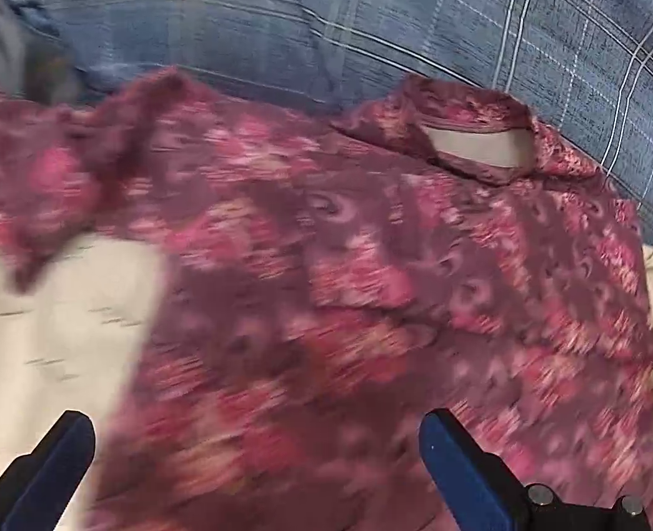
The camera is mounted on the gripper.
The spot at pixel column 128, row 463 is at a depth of one hundred twenty-five millimetres.
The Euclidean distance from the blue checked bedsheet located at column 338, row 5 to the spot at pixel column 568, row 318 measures three hundred one millimetres.
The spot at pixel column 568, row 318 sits two hundred thirty-nine millimetres from the camera.
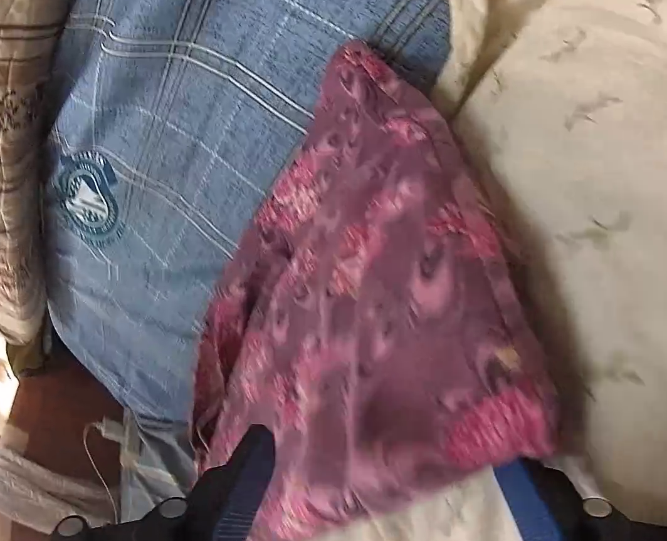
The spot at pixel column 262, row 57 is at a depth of two hundred sixty-seven millimetres.
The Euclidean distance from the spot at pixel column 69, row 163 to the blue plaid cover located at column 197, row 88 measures two hundred nineteen millimetres.
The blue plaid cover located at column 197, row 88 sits three hundred one millimetres from the camera.
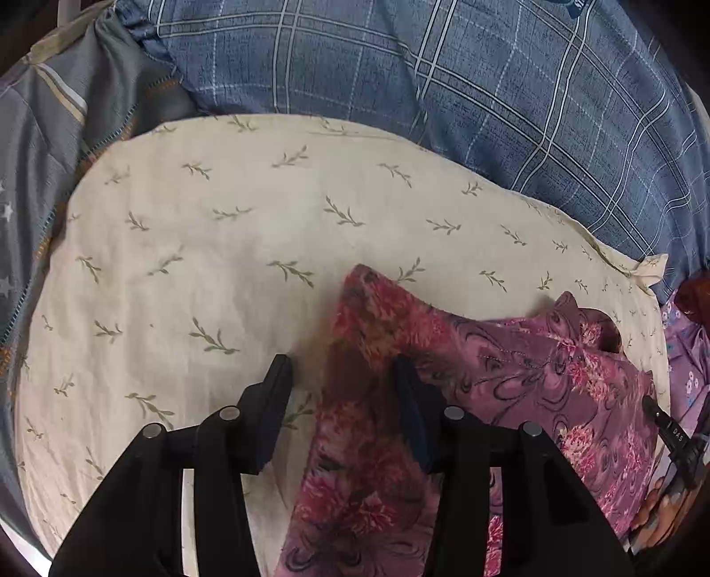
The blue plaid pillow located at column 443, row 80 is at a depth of two hundred one millimetres.
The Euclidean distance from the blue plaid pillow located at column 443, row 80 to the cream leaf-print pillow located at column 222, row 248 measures two hundred sixty-one millimetres.
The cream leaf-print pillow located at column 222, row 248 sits one hundred thirty millimetres from the camera.
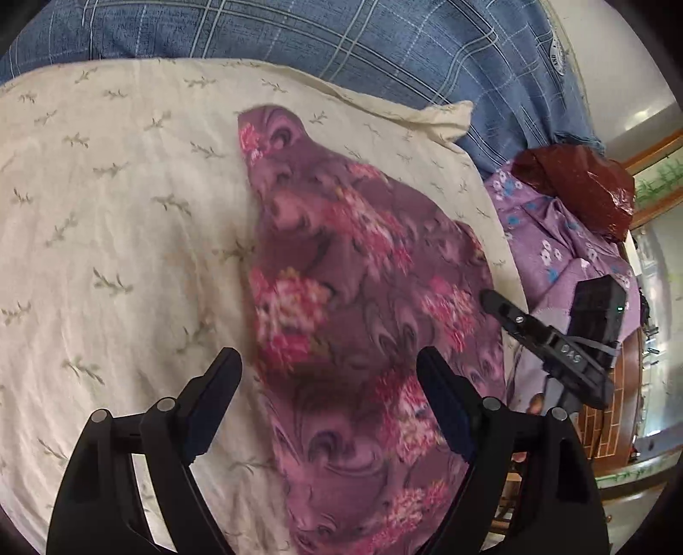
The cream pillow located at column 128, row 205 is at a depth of one hundred fifteen millimetres.
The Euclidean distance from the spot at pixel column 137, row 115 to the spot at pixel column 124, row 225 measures one hundred one millimetres.
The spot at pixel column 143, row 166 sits one hundred twenty-five millimetres from the camera.
